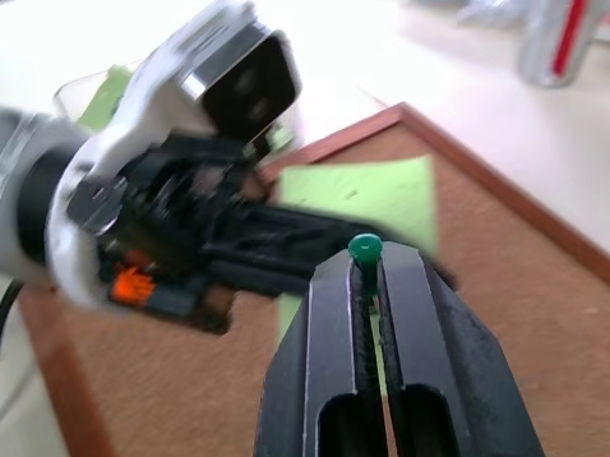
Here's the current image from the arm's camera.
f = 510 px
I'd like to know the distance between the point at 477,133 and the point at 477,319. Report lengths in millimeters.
Somewhere around 350 mm.
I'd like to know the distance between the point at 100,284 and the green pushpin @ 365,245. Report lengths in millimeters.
Somewhere around 98 mm.
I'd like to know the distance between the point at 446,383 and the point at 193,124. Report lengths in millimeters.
Somewhere around 140 mm.
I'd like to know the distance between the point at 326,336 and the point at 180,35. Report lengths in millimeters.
Somewhere around 134 mm.
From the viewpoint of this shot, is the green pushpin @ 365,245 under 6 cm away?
no
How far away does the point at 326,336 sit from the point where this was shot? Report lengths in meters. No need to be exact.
0.07 m, roughly.
